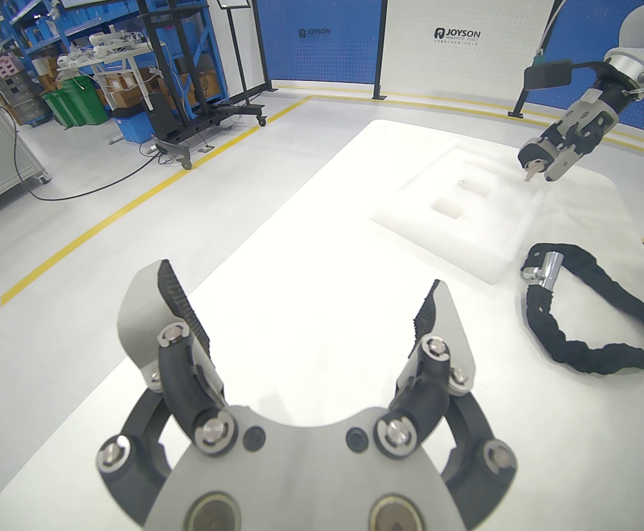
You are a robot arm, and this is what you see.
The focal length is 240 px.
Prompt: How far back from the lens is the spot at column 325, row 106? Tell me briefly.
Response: I'd estimate 9 feet.

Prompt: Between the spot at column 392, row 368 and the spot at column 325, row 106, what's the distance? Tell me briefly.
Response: About 10 feet.

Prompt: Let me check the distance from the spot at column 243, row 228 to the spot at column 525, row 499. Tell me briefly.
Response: About 5 feet apart.

